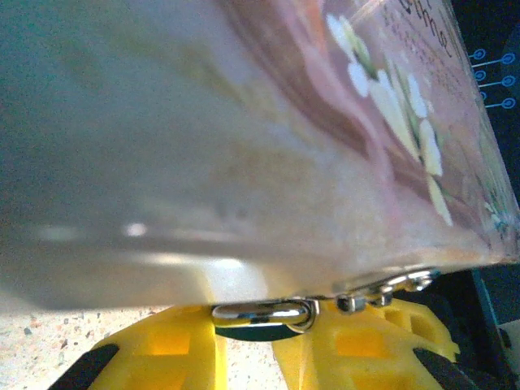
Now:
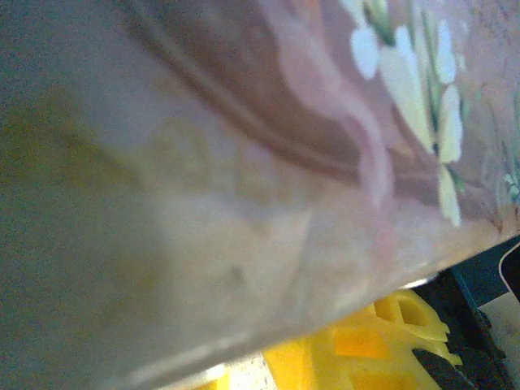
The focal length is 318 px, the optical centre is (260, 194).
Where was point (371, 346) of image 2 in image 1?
on the gripper
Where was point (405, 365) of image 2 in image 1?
on the gripper
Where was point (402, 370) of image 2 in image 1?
on the gripper
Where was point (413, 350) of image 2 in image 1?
on the gripper
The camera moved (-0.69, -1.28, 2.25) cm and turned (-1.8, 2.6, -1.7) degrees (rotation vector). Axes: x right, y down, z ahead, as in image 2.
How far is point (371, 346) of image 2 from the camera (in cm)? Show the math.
Match in image 1: it moves with the camera, so can't triangulate
Depth ~ 6.3 cm
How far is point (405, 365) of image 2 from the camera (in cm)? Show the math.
Match in image 1: it moves with the camera, so can't triangulate
Depth ~ 5.6 cm
